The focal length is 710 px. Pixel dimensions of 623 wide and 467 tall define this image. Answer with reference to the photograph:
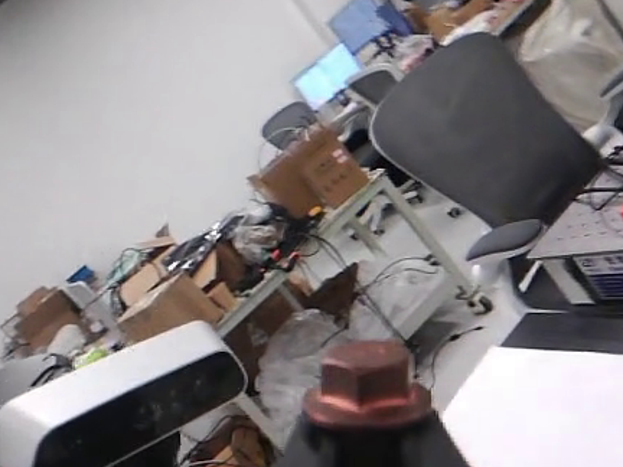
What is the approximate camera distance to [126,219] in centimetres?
339.5

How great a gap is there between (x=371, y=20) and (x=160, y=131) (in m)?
1.228

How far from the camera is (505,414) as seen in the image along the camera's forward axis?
2.120ft

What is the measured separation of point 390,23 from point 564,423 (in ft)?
10.926

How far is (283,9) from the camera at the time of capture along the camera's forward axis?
145.41 inches

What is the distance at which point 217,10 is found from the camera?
356.8cm

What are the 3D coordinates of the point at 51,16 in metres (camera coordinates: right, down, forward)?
(-1.159, -0.971, 3.297)

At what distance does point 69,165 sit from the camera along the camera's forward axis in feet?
10.893

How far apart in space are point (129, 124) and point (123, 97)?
0.128m

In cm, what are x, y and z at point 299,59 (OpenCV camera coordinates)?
(-6.2, -90.2, 370.6)

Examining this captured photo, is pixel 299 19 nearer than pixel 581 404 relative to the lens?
No

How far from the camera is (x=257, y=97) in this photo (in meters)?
3.625

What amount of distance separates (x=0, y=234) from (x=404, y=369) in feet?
11.174

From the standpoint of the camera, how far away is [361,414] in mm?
99

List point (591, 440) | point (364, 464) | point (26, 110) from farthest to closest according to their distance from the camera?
point (26, 110), point (591, 440), point (364, 464)

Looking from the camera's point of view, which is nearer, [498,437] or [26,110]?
[498,437]

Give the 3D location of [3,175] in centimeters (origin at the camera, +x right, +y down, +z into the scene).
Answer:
(-134.2, -25.5, 322.8)

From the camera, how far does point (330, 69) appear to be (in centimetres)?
369.6

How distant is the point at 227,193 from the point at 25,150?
911 millimetres

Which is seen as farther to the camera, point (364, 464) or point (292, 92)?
point (292, 92)

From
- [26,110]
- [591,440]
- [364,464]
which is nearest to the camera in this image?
[364,464]

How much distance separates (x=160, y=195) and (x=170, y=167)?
0.464 feet

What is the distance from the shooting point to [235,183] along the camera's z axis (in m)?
3.569
